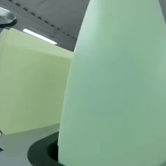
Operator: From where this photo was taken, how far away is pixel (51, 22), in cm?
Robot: 303 centimeters
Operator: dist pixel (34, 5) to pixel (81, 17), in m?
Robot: 1.26 meters
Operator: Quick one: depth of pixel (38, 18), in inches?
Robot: 113 inches
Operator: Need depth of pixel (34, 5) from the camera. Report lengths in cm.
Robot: 232 centimeters
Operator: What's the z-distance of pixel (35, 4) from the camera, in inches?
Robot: 90 inches
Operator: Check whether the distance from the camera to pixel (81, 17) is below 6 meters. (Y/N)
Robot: Y
